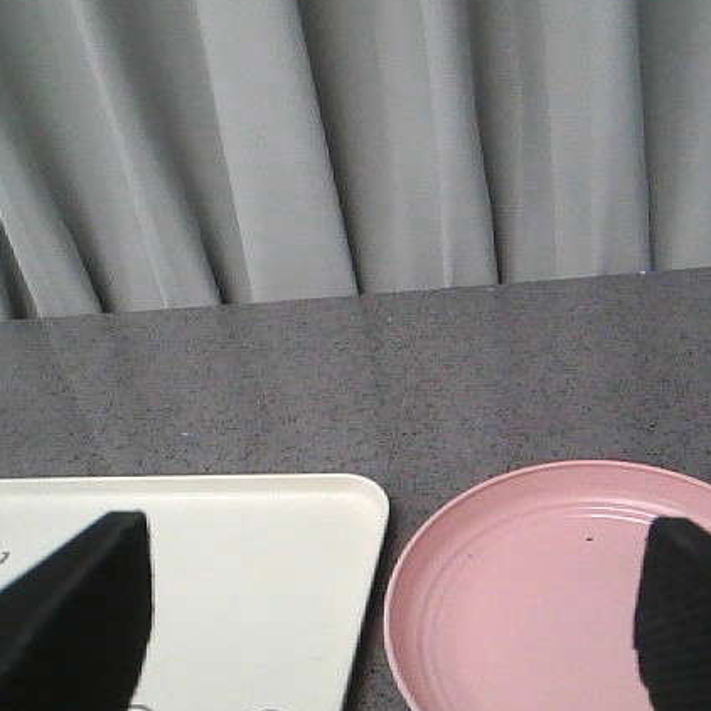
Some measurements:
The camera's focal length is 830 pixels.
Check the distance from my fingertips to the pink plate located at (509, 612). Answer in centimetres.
31.7
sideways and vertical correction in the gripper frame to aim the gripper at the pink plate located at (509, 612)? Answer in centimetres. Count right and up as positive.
5.6, -19.4
